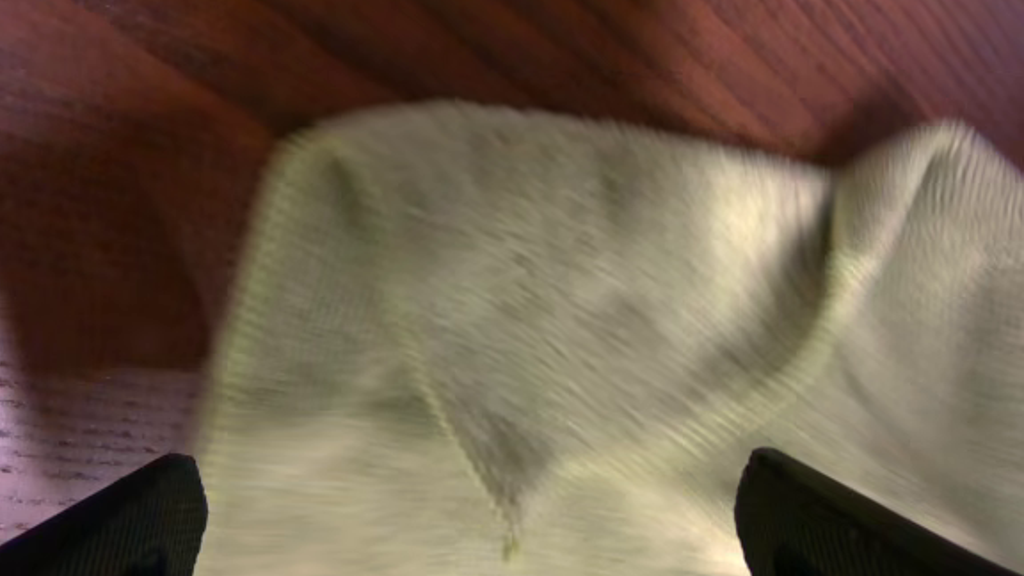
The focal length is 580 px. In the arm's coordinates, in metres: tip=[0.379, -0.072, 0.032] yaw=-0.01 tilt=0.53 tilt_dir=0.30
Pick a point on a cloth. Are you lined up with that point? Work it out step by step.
Cloth: pixel (568, 304)
Spot straight below the gripper: (362, 373)
Offset right in the picture ~ 0.058 m
Offset up in the picture ~ 0.008 m
Picture right, in the arm's axes = (cos(yaw), sin(yaw)) = (cos(-0.01), sin(-0.01)) = (1.000, -0.010)
Picture up, in the arm's axes = (-sin(yaw), cos(yaw)) = (0.010, 1.000)
Move = offset right * picture right + offset up * picture up = 0.058 * (1.000, -0.010) + 0.008 * (0.010, 1.000) = (0.058, 0.007) m
Target = tip + move = (0.379, -0.072) + (0.058, 0.007) = (0.437, -0.065) m
Distance to move = sqrt(0.058**2 + 0.007**2) = 0.058 m
Lined up (within 0.02 m)? 0.058 >= 0.02, so no
